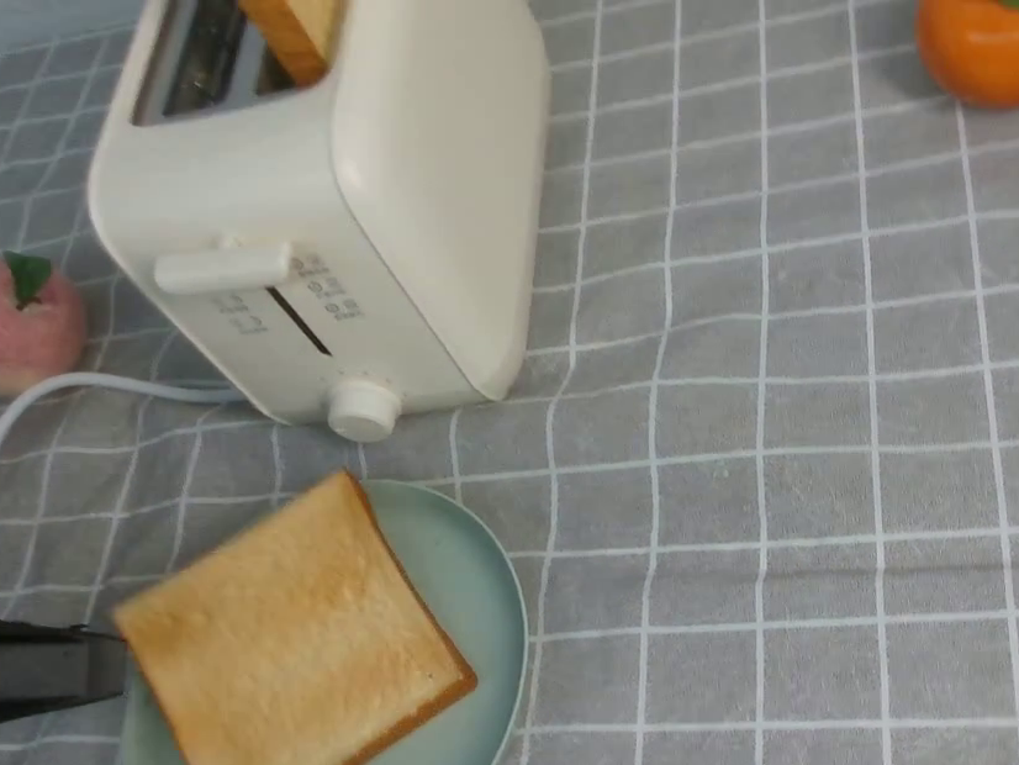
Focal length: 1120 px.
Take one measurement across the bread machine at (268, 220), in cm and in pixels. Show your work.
Real span ≈ 19.2 cm
Endpoints: (93, 220), (536, 220)
Apparent span = 536 − 93 = 443 px
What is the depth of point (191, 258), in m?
0.419
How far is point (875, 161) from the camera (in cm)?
54.4
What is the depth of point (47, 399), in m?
0.624
